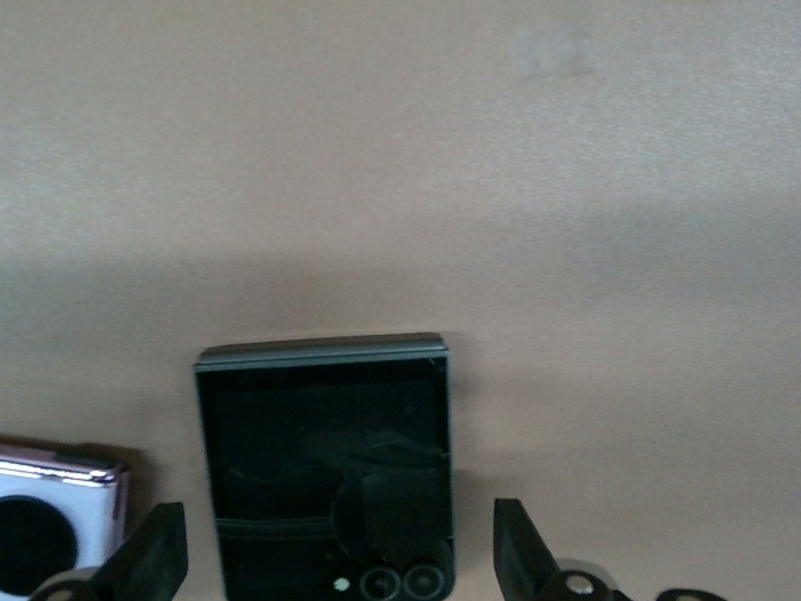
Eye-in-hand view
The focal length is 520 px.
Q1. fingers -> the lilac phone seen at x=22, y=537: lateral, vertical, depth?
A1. 9.2 cm left, 0.1 cm down, 1.5 cm back

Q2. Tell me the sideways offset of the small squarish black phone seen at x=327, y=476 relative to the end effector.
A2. 0.3 cm left

